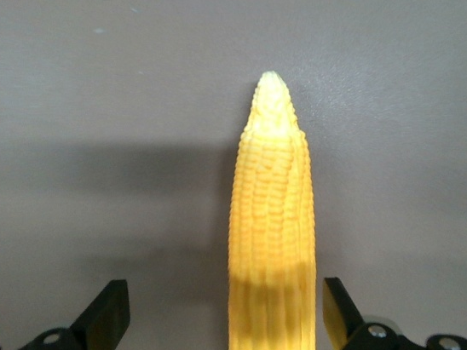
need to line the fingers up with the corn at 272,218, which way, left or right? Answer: Right, judging by the image.
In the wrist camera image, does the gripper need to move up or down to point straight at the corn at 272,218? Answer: I'd say up.
